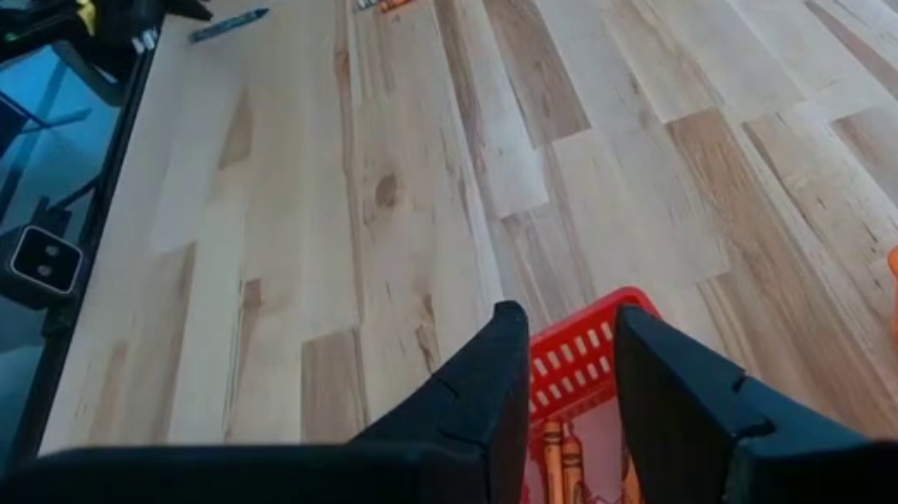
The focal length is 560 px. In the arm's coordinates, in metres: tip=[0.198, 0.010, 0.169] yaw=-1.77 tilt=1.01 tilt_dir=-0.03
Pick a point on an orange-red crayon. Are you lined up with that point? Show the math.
Orange-red crayon: pixel (570, 447)
Spot straight below the gripper: (655, 499)
Gap right in the picture: about -0.036 m
Gap up in the picture: about 0.023 m
Picture right, in the arm's axes = (cos(yaw), sin(yaw)) = (cos(-1.77), sin(-1.77)) = (-0.198, -0.980)
Picture up, in the arm's axes = (-sin(yaw), cos(yaw)) = (0.980, -0.198)
Move = gap right * picture right + gap up * picture up = -0.036 * (-0.198, -0.980) + 0.023 * (0.980, -0.198) = (0.030, 0.031) m
Target = tip + move = (0.198, 0.010) + (0.030, 0.031) = (0.228, 0.041) m
Length of the move = sqrt(0.030^2 + 0.031^2) = 0.043 m
Lined up (within 0.02 m)? 0.043 >= 0.02, so no
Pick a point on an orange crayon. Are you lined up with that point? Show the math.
Orange crayon: pixel (555, 478)
Spot straight below the gripper: (655, 499)
Gap right in the picture: about -0.044 m
Gap up in the picture: about 0.010 m
Picture right, in the arm's axes = (cos(yaw), sin(yaw)) = (cos(-1.77), sin(-1.77)) = (-0.198, -0.980)
Picture up, in the arm's axes = (-sin(yaw), cos(yaw)) = (0.980, -0.198)
Move = gap right * picture right + gap up * picture up = -0.044 * (-0.198, -0.980) + 0.010 * (0.980, -0.198) = (0.019, 0.041) m
Target = tip + move = (0.198, 0.010) + (0.019, 0.041) = (0.217, 0.051) m
Length of the move = sqrt(0.019^2 + 0.041^2) = 0.045 m
Lined up (within 0.02 m)? 0.045 >= 0.02, so no
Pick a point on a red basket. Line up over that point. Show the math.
Red basket: pixel (574, 394)
Spot straight below the gripper: (655, 499)
Gap right in the picture: about -0.032 m
Gap up in the picture: about 0.048 m
Picture right, in the arm's axes = (cos(yaw), sin(yaw)) = (cos(-1.77), sin(-1.77)) = (-0.198, -0.980)
Picture up, in the arm's axes = (-sin(yaw), cos(yaw)) = (0.980, -0.198)
Move = gap right * picture right + gap up * picture up = -0.032 * (-0.198, -0.980) + 0.048 * (0.980, -0.198) = (0.053, 0.022) m
Target = tip + move = (0.198, 0.010) + (0.053, 0.022) = (0.251, 0.032) m
Length of the move = sqrt(0.053^2 + 0.022^2) = 0.057 m
Already lined up (within 0.02 m)? 0.057 >= 0.02, so no
